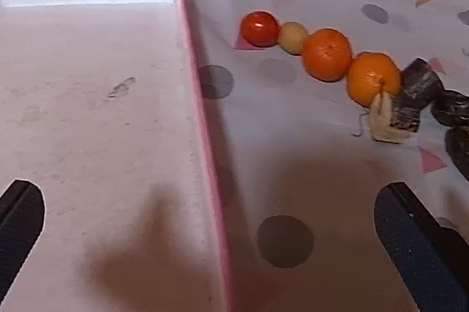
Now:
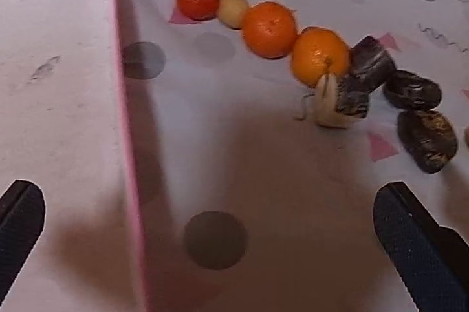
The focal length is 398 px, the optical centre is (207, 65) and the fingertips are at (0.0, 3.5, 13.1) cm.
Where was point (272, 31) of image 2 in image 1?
[330, 55]
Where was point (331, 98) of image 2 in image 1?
[385, 114]
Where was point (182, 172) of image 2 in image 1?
[253, 181]
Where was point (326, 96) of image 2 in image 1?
[381, 113]
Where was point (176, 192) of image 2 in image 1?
[249, 199]
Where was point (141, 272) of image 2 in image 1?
[221, 270]
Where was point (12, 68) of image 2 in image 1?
[89, 86]
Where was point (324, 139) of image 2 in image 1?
[380, 153]
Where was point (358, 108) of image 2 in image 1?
[411, 122]
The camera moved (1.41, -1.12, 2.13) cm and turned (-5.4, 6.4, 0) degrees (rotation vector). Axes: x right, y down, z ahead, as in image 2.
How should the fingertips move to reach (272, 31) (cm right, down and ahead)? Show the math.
Match in image 1: (330, 55)
Lens distortion: small
With the camera's turn undone = (330, 55) rotated by (5.4, -6.4, 0) degrees = (283, 18)
Shift in y = 18 - 31 = -13 px
Pixels from centre = 18 - 65 = -47 px
Depth = (focal length * move down - pixels from centre * move ahead) / shift = (398 * (-1.12) - (-47) * 2.13) / (-13) = (-445.76 - (-100.11)) / (-13) = -345.65 / (-13) = 26.6 cm
Right of the camera = (x - centre x) * depth / focal length = (272 - 207) * 26.6 / 398 = 4.3 cm
Down from the camera = (y - centre y) * depth / focal length = (31 - 65) * 26.6 / 398 = -2.3 cm
From the fingertips = (right, down, depth) - fingertips = (4.3, -2.3, 26.6) - (0.0, 3.5, 13.1) = (4.3, -5.8, 13.5) cm
If I closed now, would that point be between the fingertips? no
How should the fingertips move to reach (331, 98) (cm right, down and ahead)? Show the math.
Match in image 1: (385, 114)
Lens distortion: too large to triangulate
Depth: about 22.9 cm
Right of the camera: about 7.4 cm
Down from the camera: about 2.0 cm
From the fingertips = (right, down, depth) - fingertips = (7.4, 2.0, 22.9) - (0.0, 3.5, 13.1) = (7.4, -1.5, 9.8) cm
If I closed now, would that point be between the fingertips? no
